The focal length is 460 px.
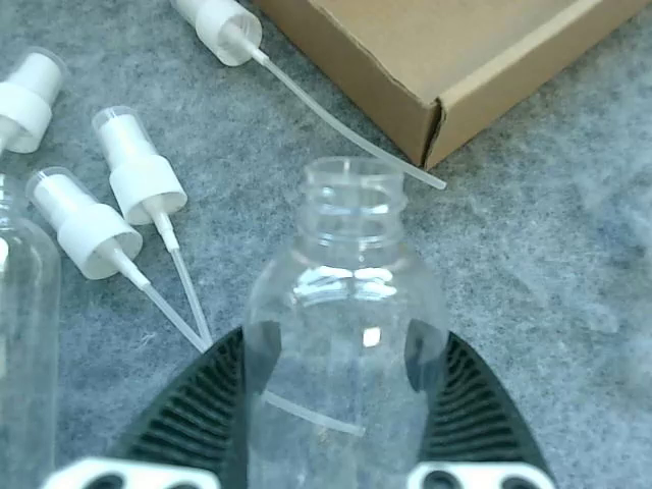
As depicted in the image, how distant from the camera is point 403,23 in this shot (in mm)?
204

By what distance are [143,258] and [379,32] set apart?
138 mm

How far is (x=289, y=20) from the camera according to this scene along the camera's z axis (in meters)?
0.187

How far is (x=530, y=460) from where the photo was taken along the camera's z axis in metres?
0.079

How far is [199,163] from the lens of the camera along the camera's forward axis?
0.609ft

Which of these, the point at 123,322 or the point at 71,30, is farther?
the point at 71,30

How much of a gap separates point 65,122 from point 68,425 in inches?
4.84

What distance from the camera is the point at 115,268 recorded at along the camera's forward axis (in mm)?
167

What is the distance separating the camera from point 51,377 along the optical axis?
0.159 metres

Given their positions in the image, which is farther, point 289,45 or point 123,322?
point 289,45

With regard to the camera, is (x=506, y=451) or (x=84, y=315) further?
(x=84, y=315)

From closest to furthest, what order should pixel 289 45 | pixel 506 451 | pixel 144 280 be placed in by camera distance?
pixel 506 451 < pixel 144 280 < pixel 289 45

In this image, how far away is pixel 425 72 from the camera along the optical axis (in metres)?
0.194

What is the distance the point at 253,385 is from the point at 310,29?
13.4 cm

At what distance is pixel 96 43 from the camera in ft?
0.695

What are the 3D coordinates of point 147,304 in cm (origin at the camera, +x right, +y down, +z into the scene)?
(-6.9, 2.1, 16.7)

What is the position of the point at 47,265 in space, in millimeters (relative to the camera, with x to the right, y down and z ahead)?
(-102, 7, 162)

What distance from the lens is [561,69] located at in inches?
7.34

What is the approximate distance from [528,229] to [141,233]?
5.68 inches

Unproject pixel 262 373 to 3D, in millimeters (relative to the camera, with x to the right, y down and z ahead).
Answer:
(-17, 29, 106)

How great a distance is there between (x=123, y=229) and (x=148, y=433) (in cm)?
9.7

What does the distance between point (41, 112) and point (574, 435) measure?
22.4 cm

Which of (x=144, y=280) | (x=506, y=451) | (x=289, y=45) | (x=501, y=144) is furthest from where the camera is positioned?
(x=289, y=45)
